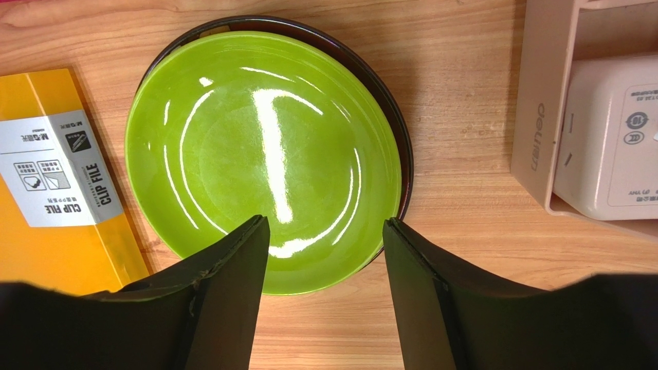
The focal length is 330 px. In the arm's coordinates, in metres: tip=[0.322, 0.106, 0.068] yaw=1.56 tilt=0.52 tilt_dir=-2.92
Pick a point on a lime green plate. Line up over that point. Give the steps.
Lime green plate: pixel (259, 135)
Going straight down, the gripper lands at: (334, 187)
Error right in the picture ≈ -0.041 m
Error up in the picture ≈ 0.030 m
Picture right, in the arm's axes = (cos(yaw), sin(yaw)) = (cos(1.56), sin(1.56)) = (0.011, 1.000)
Picture up, in the arm's axes = (-sin(yaw), cos(yaw)) = (-1.000, 0.011)
Move = error right · picture right + error up · picture up = -0.041 · (0.011, 1.000) + 0.030 · (-1.000, 0.011) = (-0.030, -0.041) m
Target = tip + move = (0.322, 0.106) + (-0.030, -0.041) = (0.292, 0.065) m
Distance to move = √((-0.030)² + (-0.041)²) = 0.051 m
Lined up before moving (within 0.02 m)? 0.051 ≥ 0.02, so no
